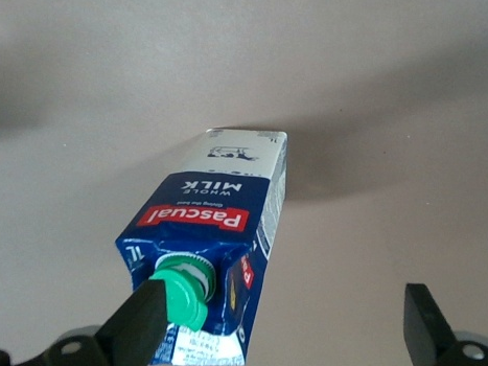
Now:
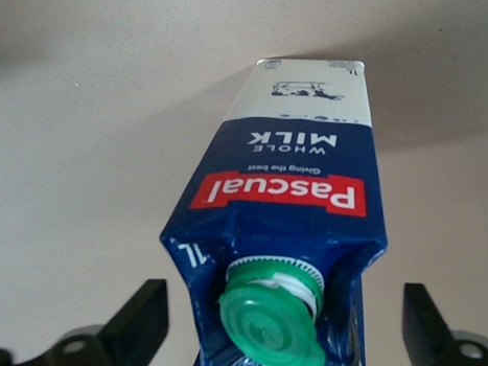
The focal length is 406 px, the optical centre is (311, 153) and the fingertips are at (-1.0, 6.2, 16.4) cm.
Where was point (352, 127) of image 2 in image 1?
[255, 178]
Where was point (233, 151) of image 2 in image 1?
[170, 192]
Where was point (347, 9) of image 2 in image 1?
[272, 95]
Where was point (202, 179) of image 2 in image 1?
[147, 209]
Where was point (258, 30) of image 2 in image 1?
[207, 108]
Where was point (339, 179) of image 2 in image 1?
[233, 210]
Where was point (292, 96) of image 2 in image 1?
[221, 157]
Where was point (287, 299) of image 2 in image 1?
[188, 278]
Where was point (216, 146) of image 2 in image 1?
[160, 190]
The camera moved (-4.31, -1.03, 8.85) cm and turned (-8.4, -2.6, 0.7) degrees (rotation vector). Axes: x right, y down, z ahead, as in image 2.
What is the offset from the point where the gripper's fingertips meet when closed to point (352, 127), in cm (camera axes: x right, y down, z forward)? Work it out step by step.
Match in image 1: (255, 178)
Lens distortion: small
Corrected for the turn = (255, 178) rotated by (8.4, 2.6, -0.7) degrees = (274, 119)
Parallax in x = 274 - 352 = -78 px
Pixels from centre = 274 - 311 = -37 px
Depth = (focal length * move right - pixels from centre * move ahead) / parallax = (406 * (-4.31) - (-37) * 8.85) / (-78) = (-1749.86 - (-327.45)) / (-78) = -1422.41 / (-78) = 18.2 cm
Right of the camera = (x - centre x) * depth / focal length = (352 - 311) * 18.2 / 406 = 1.8 cm
Down from the camera = (y - centre y) * depth / focal length = (127 - 153) * 18.2 / 406 = -1.2 cm
From the fingertips = (right, down, depth) - fingertips = (1.8, -1.2, 18.2) - (-1.0, 6.2, 16.4) = (2.8, -7.4, 1.8) cm
Would closing now pinch that exact spot? no
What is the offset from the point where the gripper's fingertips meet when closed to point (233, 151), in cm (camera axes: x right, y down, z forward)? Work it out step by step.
Match in image 1: (170, 192)
Lens distortion: small
Corrected for the turn = (170, 192) rotated by (8.4, 2.6, -0.7) degrees = (191, 134)
Parallax in x = 191 - 233 = -42 px
Pixels from centre = 191 - 311 = -120 px
Depth = (focal length * move right - pixels from centre * move ahead) / parallax = (406 * (-4.31) - (-120) * 8.85) / (-42) = (-1749.86 - (-1062)) / (-42) = -687.86 / (-42) = 16.4 cm
Right of the camera = (x - centre x) * depth / focal length = (233 - 311) * 16.4 / 406 = -3.2 cm
Down from the camera = (y - centre y) * depth / focal length = (151 - 153) * 16.4 / 406 = -0.1 cm
From the fingertips = (right, down, depth) - fingertips = (-3.2, -0.1, 16.4) - (-1.0, 6.2, 16.4) = (-2.2, -6.3, 0.0) cm
Would closing now pinch that exact spot? no
